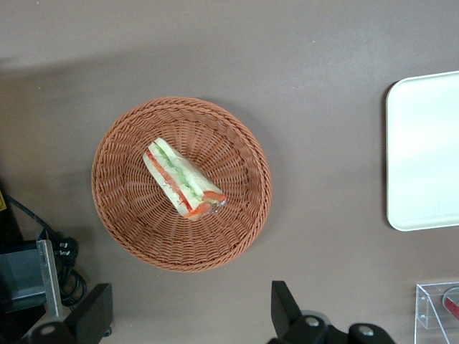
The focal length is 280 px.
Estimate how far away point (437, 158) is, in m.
0.47
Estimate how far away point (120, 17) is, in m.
0.44
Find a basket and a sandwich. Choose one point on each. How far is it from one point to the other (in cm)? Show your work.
Basket: at (115, 207), depth: about 48.0 cm
Sandwich: at (183, 178), depth: about 40.3 cm
Difference across the image: about 14.0 cm
Depth difference = 48.0 - 40.3 = 7.7 cm
Distance = sqrt(difference across the image^2 + depth difference^2) = sqrt(14.0^2 + 7.7^2) = 16.0 cm
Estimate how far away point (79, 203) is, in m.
0.52
